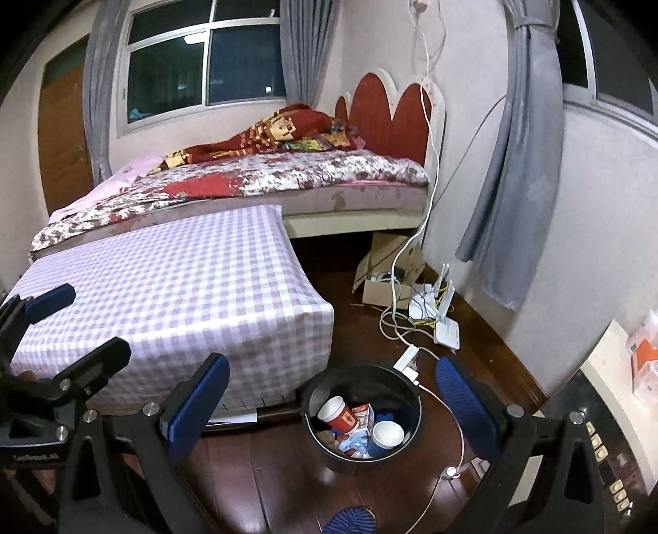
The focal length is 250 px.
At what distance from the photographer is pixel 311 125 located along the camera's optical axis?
1.376 m

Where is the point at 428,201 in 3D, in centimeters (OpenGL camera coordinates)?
(44.4, 37.2, -105.5)

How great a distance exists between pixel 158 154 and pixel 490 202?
2.340 metres

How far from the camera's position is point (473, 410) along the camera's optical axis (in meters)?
0.072

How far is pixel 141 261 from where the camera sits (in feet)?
1.636

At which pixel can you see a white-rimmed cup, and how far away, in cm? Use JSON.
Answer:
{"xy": [388, 436], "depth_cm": 44.9}

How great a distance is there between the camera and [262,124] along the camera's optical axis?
5.306 feet

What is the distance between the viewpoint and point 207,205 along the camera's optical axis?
2.503ft

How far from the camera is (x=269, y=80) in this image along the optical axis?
1659mm

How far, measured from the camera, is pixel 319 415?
0.515m

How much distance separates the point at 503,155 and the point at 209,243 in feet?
2.721

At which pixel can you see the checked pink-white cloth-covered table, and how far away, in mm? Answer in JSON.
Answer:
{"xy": [173, 296], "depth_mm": 394}

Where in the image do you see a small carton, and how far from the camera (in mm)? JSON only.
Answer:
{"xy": [364, 415], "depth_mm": 567}

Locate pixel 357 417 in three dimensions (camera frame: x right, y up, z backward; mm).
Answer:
(65, -337, -571)

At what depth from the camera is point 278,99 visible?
176.6 centimetres

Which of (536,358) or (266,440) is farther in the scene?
(536,358)

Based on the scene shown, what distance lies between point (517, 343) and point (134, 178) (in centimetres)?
202.6

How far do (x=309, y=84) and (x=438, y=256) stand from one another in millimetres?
1818

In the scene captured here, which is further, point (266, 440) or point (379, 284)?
point (379, 284)

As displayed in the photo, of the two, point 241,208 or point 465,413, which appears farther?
point 241,208
